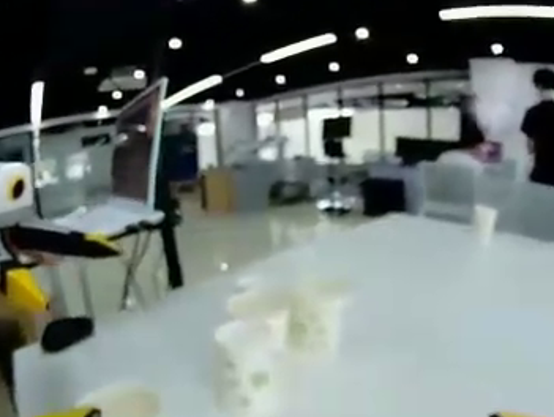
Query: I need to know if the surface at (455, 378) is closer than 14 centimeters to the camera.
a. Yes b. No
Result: b
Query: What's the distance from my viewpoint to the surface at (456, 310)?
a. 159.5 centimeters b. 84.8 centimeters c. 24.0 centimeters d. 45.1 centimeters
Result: d
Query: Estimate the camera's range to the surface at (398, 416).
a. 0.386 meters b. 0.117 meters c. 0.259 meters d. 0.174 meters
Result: c
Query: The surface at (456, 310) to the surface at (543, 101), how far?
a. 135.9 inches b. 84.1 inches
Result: b
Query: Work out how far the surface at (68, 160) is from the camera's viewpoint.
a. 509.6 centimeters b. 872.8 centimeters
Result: a
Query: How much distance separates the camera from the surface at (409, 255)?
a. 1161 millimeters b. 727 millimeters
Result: b
